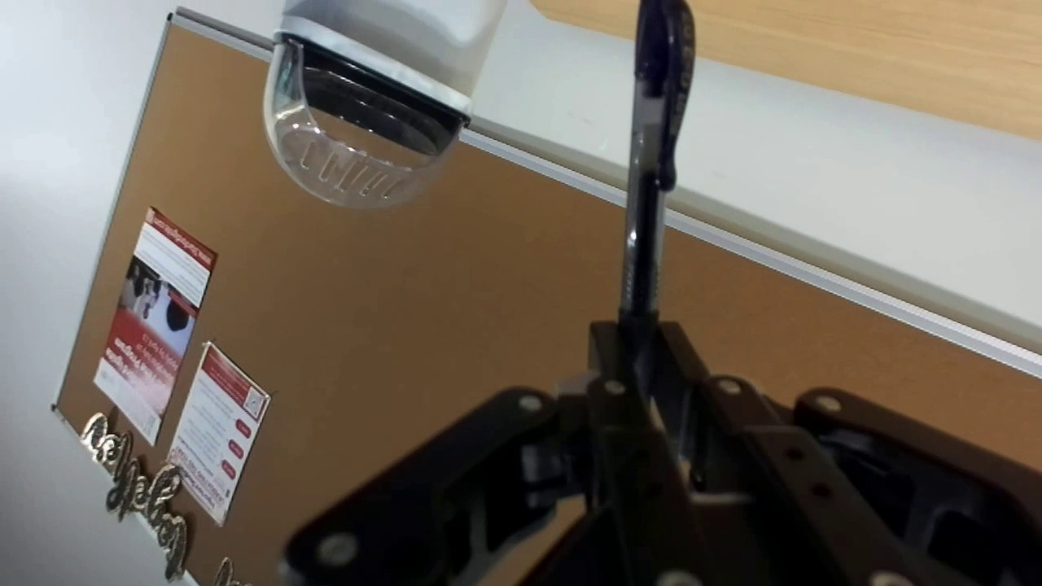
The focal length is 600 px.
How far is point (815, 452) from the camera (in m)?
0.098
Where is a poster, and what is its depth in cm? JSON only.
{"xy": [172, 263], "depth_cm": 122.7}
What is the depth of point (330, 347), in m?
0.997
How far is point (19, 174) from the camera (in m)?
1.563
